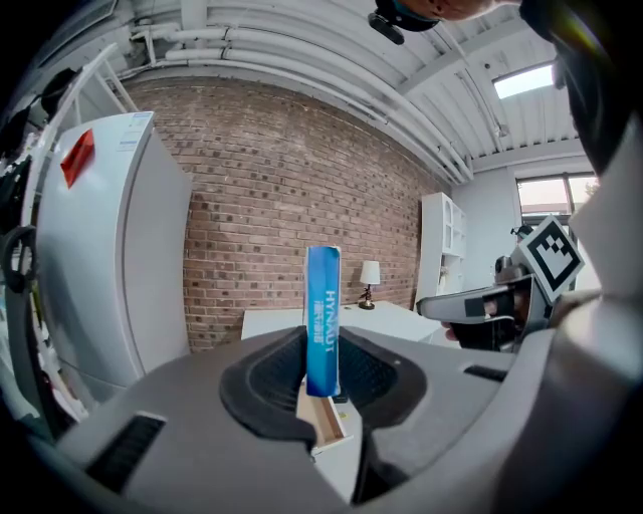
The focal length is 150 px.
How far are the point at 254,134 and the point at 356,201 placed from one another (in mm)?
932

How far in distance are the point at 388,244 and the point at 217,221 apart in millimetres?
1427

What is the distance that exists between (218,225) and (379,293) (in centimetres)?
143.4

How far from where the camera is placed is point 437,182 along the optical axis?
192.2cm

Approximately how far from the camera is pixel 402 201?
1497mm

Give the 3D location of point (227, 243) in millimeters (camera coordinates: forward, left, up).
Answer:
(829, 564, 59)

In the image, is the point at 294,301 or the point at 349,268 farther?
the point at 349,268

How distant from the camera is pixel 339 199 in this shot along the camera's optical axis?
1.15m

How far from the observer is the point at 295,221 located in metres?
1.01

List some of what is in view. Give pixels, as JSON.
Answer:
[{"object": "box", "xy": [323, 322]}]

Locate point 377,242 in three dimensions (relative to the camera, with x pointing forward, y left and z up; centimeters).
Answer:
(134.2, -51.8, 10.0)

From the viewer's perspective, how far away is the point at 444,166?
1707mm

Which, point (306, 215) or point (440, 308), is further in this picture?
point (306, 215)

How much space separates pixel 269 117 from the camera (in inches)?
34.08

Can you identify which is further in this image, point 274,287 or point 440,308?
point 274,287

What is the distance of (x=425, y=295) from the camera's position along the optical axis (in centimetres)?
145.8

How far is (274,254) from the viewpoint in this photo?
95.6 centimetres

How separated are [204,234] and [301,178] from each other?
0.74 meters
